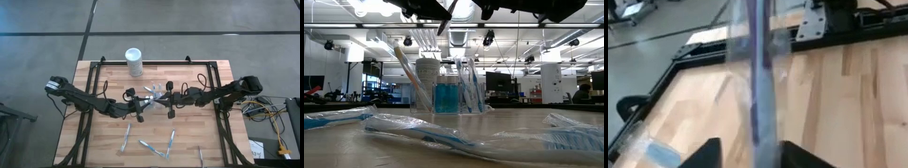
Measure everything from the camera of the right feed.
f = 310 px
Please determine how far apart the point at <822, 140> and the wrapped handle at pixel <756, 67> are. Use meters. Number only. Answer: 0.337
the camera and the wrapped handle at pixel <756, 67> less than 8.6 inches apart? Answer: yes
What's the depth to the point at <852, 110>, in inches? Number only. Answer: 17.3
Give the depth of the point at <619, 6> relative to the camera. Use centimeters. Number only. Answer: 441.1
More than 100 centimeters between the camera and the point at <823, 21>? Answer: no
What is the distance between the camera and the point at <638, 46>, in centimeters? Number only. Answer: 339.9
